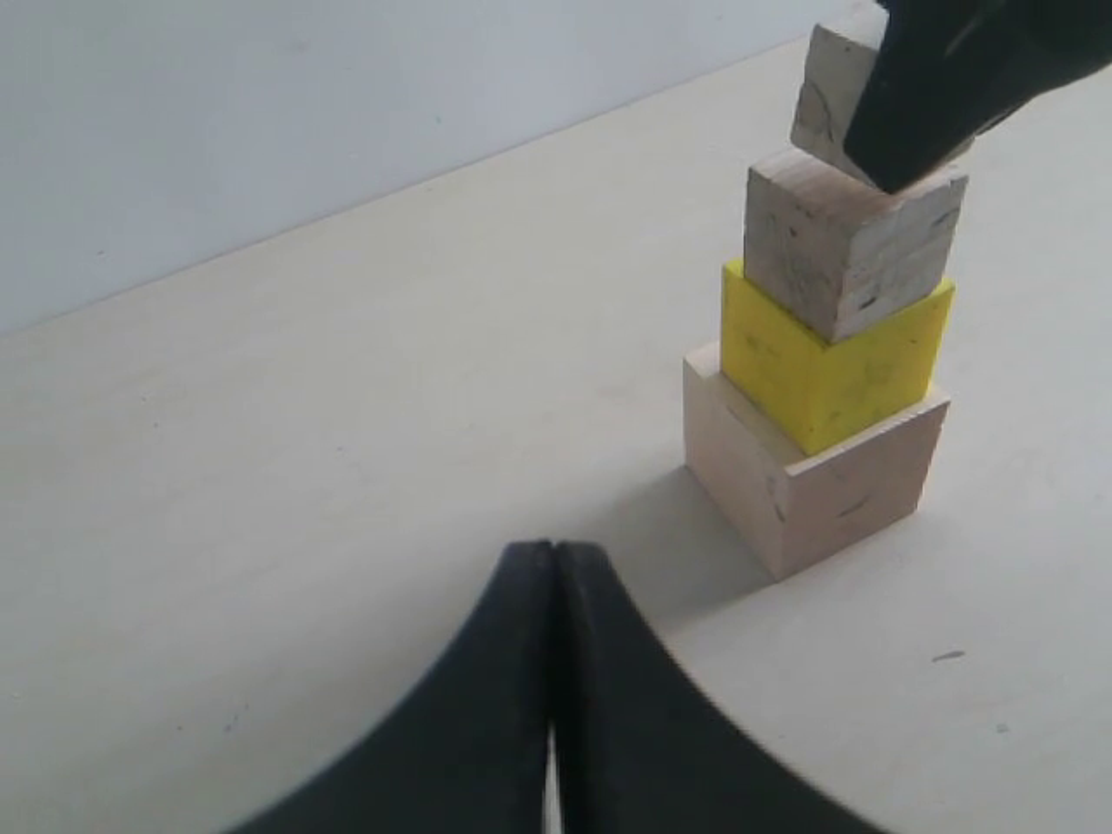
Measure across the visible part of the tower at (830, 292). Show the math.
True size ≈ 8.2 cm
Edge pixels: (732, 262), (944, 328)
Size in the image = √((944 − 732)² + (328 − 262)²) = 222 px
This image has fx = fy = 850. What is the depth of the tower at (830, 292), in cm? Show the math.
Depth = focal length × true size ÷ size in the image = 850 × 8.2 ÷ 222 = 31.4 cm
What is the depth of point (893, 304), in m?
0.297
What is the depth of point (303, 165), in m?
0.607
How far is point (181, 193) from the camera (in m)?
0.578
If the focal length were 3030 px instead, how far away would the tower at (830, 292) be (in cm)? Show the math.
Depth = focal length × true size ÷ size in the image = 3030 × 8.2 ÷ 222 = 111.9 cm
